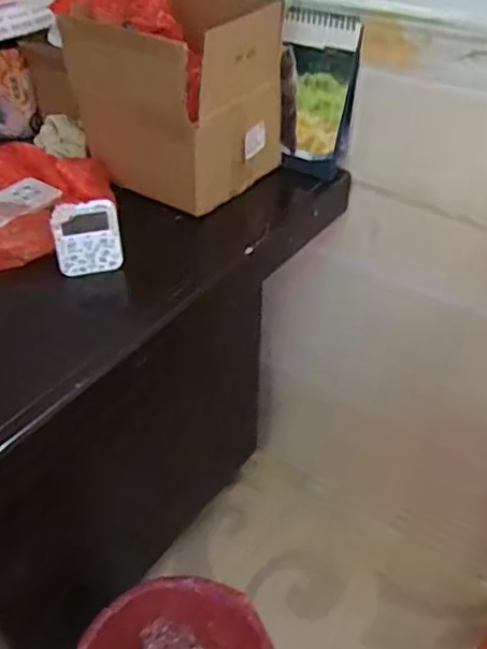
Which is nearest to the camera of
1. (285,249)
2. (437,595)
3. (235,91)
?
(235,91)

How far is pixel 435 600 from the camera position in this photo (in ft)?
3.65

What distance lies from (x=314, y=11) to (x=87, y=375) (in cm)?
55.5

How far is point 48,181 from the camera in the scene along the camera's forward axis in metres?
0.85

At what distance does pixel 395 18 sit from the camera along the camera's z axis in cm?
80.3

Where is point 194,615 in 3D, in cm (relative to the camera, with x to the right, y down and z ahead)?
(-7.5, 43.9, 92.6)

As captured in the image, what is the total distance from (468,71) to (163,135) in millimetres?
376

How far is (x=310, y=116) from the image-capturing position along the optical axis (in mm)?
875

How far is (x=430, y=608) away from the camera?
111.0cm

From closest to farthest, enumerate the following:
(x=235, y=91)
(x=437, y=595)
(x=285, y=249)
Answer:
1. (x=235, y=91)
2. (x=285, y=249)
3. (x=437, y=595)

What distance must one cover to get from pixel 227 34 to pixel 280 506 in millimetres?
897

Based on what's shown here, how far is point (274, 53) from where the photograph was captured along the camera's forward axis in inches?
31.47

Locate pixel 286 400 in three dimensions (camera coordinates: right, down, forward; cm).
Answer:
(8.6, 15.5, 127.1)

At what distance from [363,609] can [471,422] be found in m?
0.40

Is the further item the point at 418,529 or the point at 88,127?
the point at 418,529

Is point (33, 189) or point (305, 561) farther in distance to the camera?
point (305, 561)

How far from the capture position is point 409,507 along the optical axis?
116.8 cm

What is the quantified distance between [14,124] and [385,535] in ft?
3.22

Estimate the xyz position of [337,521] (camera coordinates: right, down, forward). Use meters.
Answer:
(0.182, 0.386, 1.220)

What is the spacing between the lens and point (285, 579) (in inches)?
47.38

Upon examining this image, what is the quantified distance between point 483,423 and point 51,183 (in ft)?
2.65

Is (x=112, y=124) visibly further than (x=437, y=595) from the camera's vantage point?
No

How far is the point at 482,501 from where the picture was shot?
110.0cm
